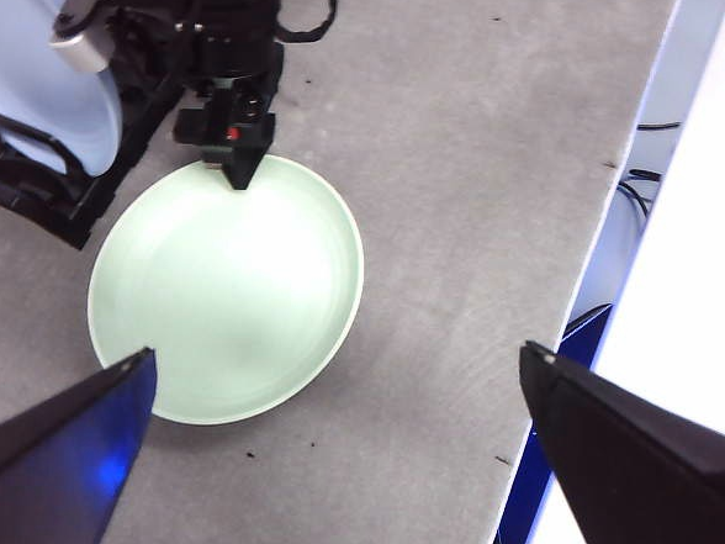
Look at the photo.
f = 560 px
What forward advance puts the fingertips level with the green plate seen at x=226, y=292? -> 26.2 centimeters
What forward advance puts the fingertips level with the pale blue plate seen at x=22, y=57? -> 33.6 centimeters
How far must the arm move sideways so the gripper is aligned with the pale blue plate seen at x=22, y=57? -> 24.1 centimeters left
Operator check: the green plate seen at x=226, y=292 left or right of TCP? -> left
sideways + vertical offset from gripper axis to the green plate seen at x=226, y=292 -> 8.4 centimeters left, then 10.3 centimeters down
